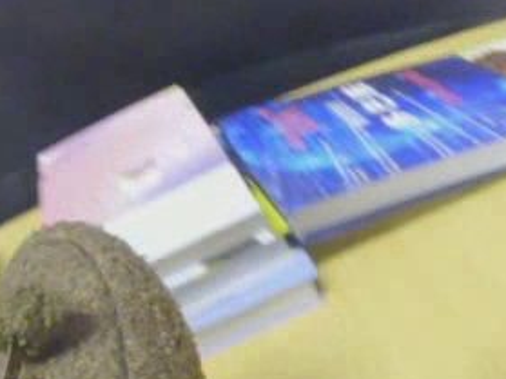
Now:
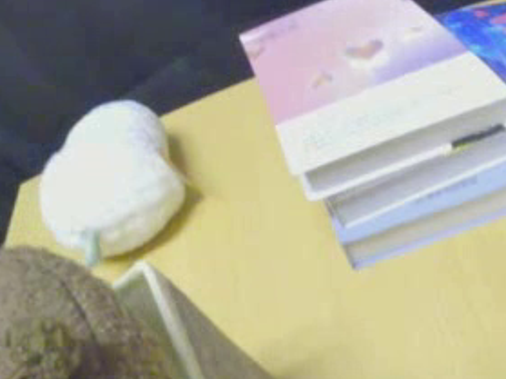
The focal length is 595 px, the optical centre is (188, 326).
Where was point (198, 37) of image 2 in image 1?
[21, 150]
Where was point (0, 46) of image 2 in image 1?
out of view
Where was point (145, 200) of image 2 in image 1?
out of view
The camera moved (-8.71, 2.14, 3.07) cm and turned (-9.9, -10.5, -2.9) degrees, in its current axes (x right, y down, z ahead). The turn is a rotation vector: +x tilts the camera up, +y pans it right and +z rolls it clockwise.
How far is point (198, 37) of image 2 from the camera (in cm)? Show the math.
Same point in image 1: (21, 150)
Lens distortion: too large to triangulate
Depth: about 69.0 cm
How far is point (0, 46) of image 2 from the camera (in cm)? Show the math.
Same point in image 1: out of view, so can't triangulate
Depth: about 68.0 cm
